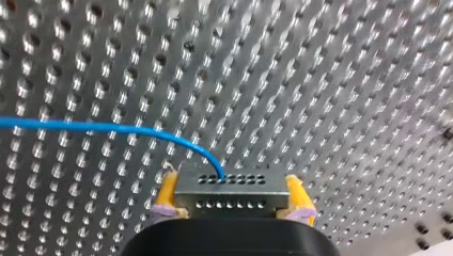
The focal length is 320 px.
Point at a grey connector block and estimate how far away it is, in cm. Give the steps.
Pixel: (230, 192)
Edges: (174, 190), (289, 194)
Span in pixels = √((289 − 174)² + (194 − 190)²) = 115 px
Real span ≈ 4.0 cm
Depth = focal length × real span ÷ span in pixels = 320 × 4.0 ÷ 115 = 11.1 cm
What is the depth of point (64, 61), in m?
0.193
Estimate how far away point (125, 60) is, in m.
0.199
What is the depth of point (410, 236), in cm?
35.2
